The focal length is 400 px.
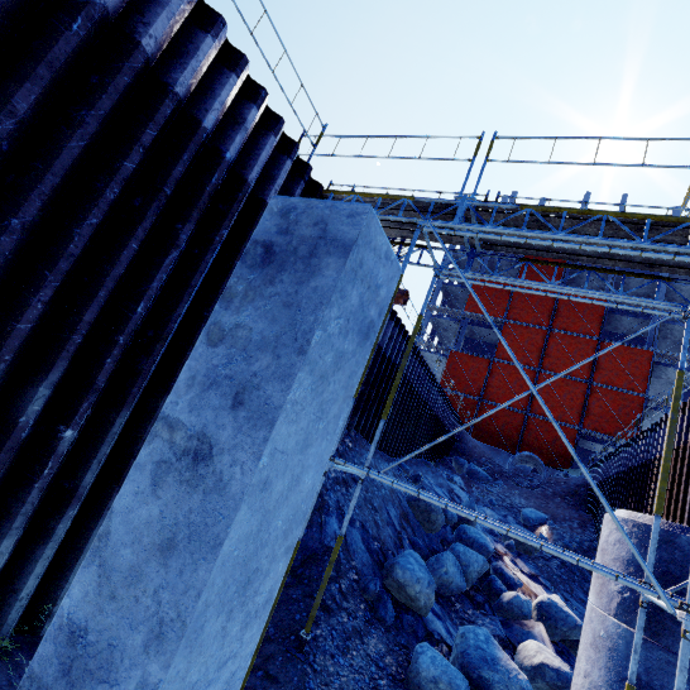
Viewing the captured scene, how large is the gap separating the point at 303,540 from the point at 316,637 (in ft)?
6.25

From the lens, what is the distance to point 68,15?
3756 mm

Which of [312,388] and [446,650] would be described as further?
[446,650]

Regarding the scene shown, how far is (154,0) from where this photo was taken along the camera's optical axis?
4.38m

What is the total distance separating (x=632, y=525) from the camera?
638cm

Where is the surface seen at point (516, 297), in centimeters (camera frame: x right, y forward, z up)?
(1639, 3781, 456)

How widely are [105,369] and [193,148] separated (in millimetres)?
2927

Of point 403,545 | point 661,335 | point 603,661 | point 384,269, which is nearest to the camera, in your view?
point 384,269

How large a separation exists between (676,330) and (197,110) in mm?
43067

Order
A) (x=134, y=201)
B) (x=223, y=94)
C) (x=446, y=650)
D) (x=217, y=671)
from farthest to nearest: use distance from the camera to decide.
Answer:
(x=446, y=650) → (x=223, y=94) → (x=134, y=201) → (x=217, y=671)

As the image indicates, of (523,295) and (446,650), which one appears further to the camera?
(523,295)

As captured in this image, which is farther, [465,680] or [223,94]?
[465,680]

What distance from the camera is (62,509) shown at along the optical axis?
4.90 m

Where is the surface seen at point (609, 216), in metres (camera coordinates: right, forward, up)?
(3.66, 5.38, 1.77)

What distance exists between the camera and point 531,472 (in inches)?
1041

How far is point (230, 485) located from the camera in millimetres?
1636

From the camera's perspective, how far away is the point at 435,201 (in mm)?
6571

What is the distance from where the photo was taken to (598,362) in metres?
33.2

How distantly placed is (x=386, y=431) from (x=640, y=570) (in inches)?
339

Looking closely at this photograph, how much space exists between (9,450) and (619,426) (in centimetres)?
3692

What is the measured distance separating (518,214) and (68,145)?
5.64 meters

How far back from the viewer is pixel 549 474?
28088 mm

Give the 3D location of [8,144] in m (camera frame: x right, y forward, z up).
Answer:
(-2.98, 3.66, 1.78)
